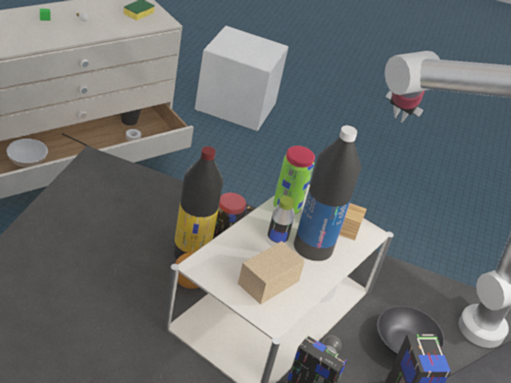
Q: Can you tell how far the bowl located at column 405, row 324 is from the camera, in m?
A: 1.79 metres
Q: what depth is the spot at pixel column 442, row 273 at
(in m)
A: 2.93 metres
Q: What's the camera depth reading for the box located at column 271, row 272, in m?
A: 1.50 metres
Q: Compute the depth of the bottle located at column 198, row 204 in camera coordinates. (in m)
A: 1.71 metres
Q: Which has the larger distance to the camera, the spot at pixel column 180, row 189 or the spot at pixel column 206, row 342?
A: The spot at pixel column 180, row 189
